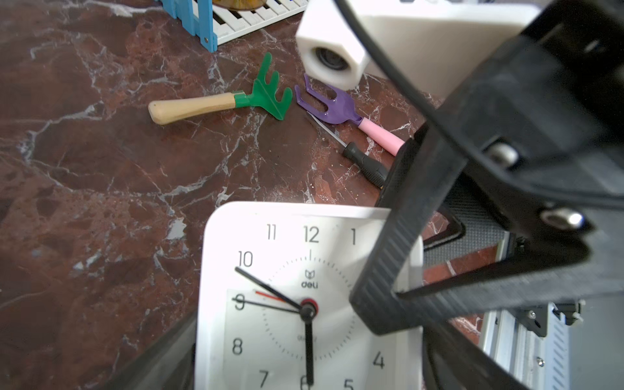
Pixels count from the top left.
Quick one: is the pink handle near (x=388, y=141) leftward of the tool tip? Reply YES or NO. NO
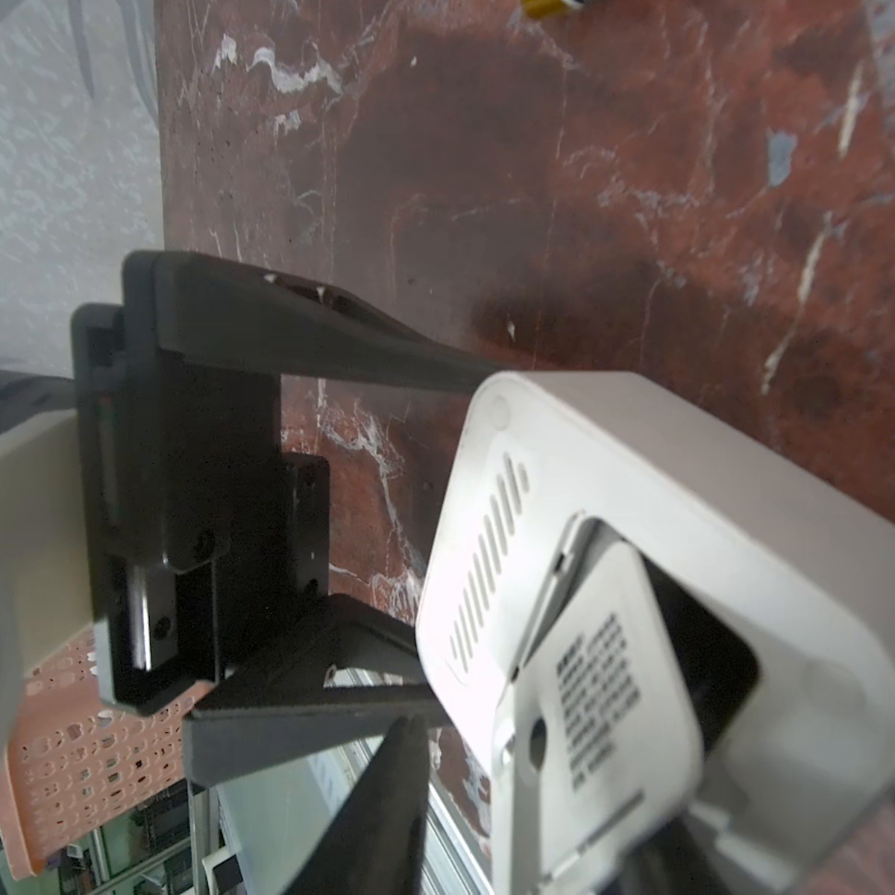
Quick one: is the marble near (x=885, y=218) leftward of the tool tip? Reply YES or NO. NO
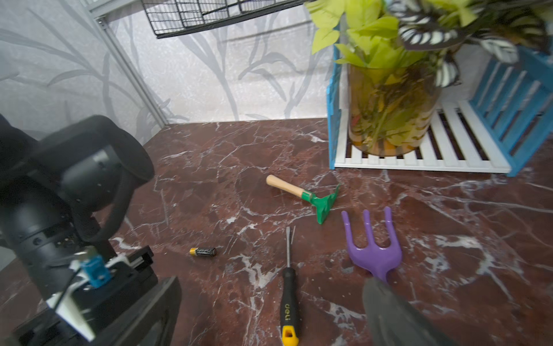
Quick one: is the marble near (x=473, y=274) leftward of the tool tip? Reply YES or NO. NO
